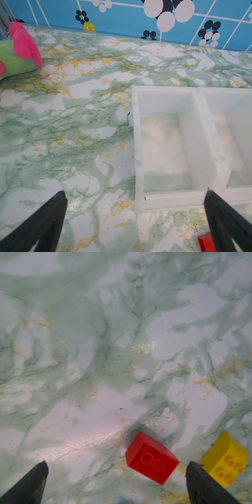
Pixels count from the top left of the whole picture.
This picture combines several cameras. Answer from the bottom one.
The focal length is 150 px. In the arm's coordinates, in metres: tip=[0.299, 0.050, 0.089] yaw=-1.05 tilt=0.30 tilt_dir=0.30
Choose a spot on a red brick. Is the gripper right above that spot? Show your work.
Red brick: at (151, 460)
Spot straight below the gripper: (107, 420)
Offset right in the image ≈ 0.044 m
Offset up in the image ≈ -0.033 m
Image right, in the arm's axes = (cos(yaw), sin(yaw)) = (cos(-1.05), sin(-1.05)) = (0.498, -0.867)
Image up, in the arm's axes = (-sin(yaw), cos(yaw)) = (0.867, 0.498)
Move = offset right * image right + offset up * image up = 0.044 * (0.498, -0.867) + (-0.033) * (0.867, 0.498) = (-0.007, -0.055) m
Target = tip + move = (0.299, 0.050) + (-0.007, -0.055) = (0.292, -0.005) m
Length of the move = sqrt((-0.007)^2 + (-0.055)^2) = 0.055 m
Lined up (within 0.02 m)? 0.055 >= 0.02, so no
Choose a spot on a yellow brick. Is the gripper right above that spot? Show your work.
Yellow brick: at (224, 458)
Spot straight below the gripper: (107, 420)
Offset right in the image ≈ 0.129 m
Offset up in the image ≈ -0.040 m
Image right, in the arm's axes = (cos(yaw), sin(yaw)) = (cos(-1.05), sin(-1.05)) = (0.498, -0.867)
Image up, in the arm's axes = (-sin(yaw), cos(yaw)) = (0.867, 0.498)
Move = offset right * image right + offset up * image up = 0.129 * (0.498, -0.867) + (-0.040) * (0.867, 0.498) = (0.030, -0.132) m
Target = tip + move = (0.299, 0.050) + (0.030, -0.132) = (0.329, -0.082) m
Length of the move = sqrt(0.030^2 + (-0.132)^2) = 0.135 m
Lined up (within 0.02 m)? 0.135 >= 0.02, so no
